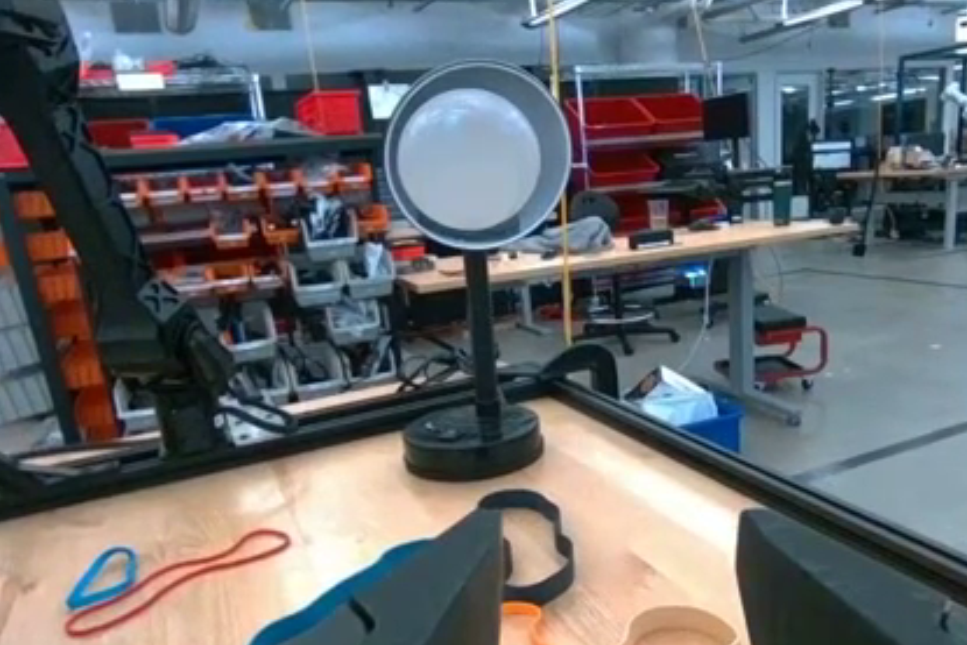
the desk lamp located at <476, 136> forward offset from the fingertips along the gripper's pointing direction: 42.5 cm
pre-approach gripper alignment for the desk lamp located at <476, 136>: left 5.5 cm, then up 4.8 cm
